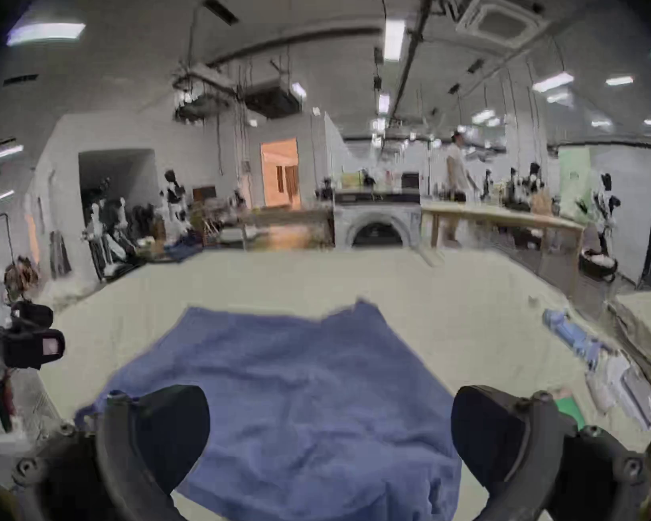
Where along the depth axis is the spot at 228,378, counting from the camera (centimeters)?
I'd estimate 34.0 cm.

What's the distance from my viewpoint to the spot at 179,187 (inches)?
Maybe 129.4 in.

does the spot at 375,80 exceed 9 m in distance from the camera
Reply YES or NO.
NO

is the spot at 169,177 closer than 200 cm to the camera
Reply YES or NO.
NO

